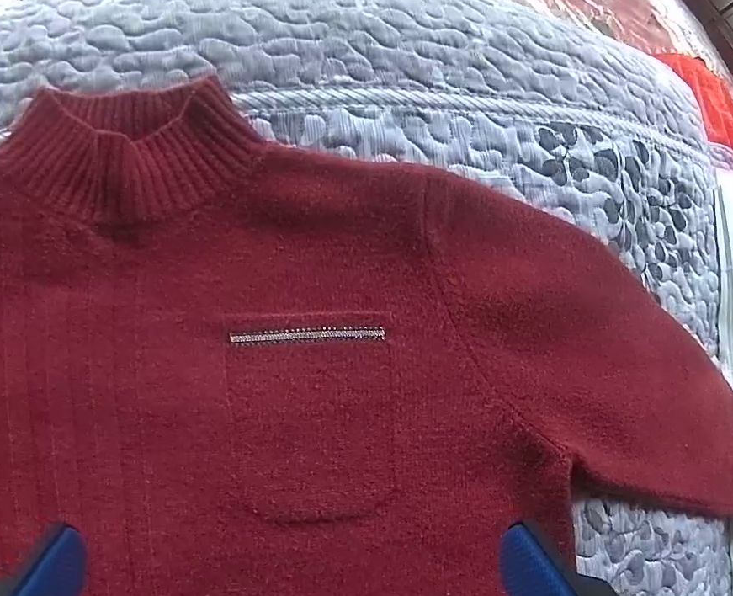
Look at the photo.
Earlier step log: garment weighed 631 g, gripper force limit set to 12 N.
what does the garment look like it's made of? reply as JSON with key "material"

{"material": "knitted yarn"}

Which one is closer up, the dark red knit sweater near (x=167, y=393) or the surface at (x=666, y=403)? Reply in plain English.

Pretty sure it's the dark red knit sweater near (x=167, y=393).

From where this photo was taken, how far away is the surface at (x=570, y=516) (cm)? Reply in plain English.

The surface at (x=570, y=516) sits about 27 cm away.

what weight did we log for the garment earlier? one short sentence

The garment was logged at 631 g.

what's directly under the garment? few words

a quilted bed cover

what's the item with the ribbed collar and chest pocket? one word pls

Sweater

